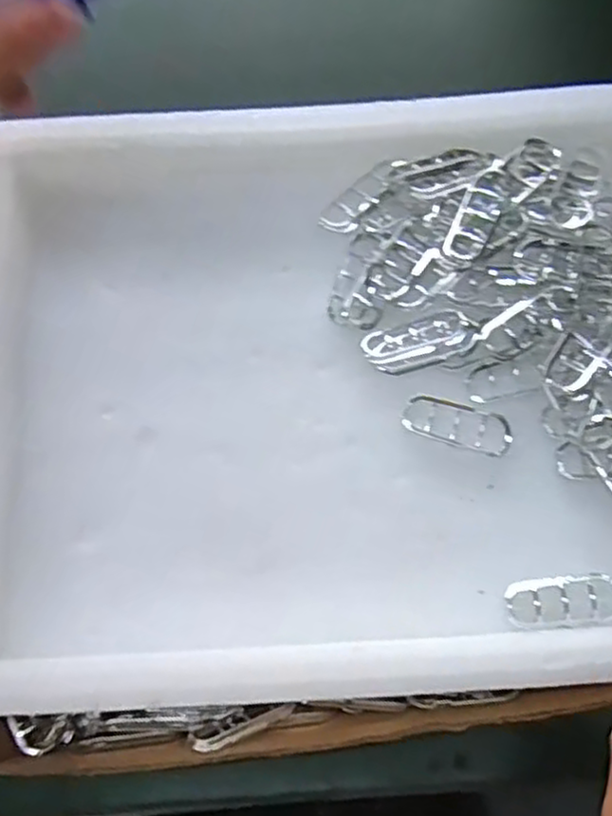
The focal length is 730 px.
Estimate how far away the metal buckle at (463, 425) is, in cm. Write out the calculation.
Opposite edges: (403, 410), (512, 441)
Actual size ≈ 5.5 cm
Size in the image = √((512 - 403)² + (441 - 410)²) = 113 px
Distance = focal length × actual size / size in the image = 730 × 5.5 / 113 = 35.5 cm
